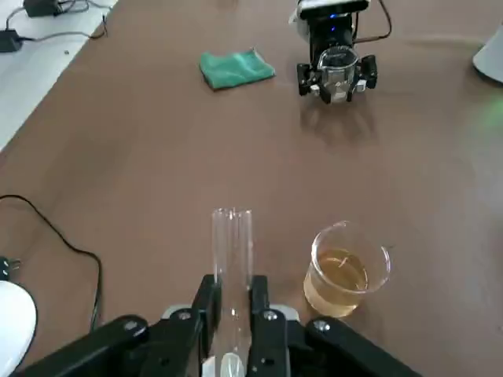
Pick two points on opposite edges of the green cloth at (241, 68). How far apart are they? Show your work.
Real span ≈ 15.4 cm
Opposite edges: (202, 71), (271, 66)
Apparent span = √((271 − 202)² + (71 − 66)²) = 69 px
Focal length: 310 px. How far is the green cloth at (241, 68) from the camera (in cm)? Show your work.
Depth = focal length × real span ÷ apparent span = 310 × 15.4 ÷ 69 = 69.2 cm
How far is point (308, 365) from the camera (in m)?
0.100
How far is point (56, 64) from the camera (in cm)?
69.9
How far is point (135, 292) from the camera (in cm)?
37.9
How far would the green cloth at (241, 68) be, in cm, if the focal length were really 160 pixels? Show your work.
Depth = focal length × real span ÷ apparent span = 160 × 15.4 ÷ 69 = 35.7 cm
